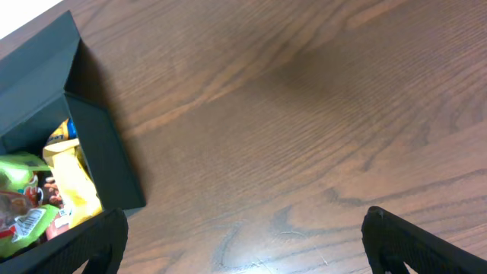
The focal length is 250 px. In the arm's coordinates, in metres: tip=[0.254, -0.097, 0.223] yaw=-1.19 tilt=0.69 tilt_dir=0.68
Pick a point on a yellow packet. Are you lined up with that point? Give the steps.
Yellow packet: pixel (77, 189)
Spot straight below the gripper: (284, 202)
Offset right in the image: about -0.252 m
Offset up in the image: about 0.015 m
Image right, in the arm's axes = (cos(yaw), sin(yaw)) = (cos(-1.19), sin(-1.19)) = (0.372, -0.928)
Image up, in the arm's axes = (-sin(yaw), cos(yaw)) = (0.928, 0.372)
Move = offset right * image right + offset up * image up = -0.252 * (0.372, -0.928) + 0.015 * (0.928, 0.372) = (-0.080, 0.239) m
New position = tip + move = (0.254, -0.097) + (-0.080, 0.239) = (0.174, 0.142) m
Distance to move = sqrt((-0.080)^2 + 0.239^2) = 0.252 m
Lined up (within 0.02 m)? 0.252 >= 0.02, so no
